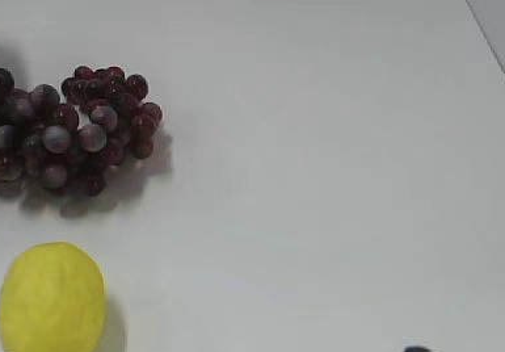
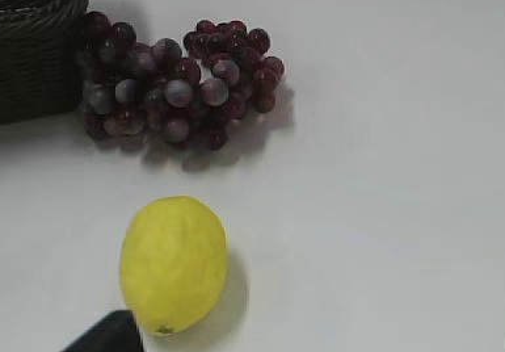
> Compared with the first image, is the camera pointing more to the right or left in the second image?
Left.
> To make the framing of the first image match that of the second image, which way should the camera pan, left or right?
Left.
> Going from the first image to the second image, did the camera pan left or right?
Left.
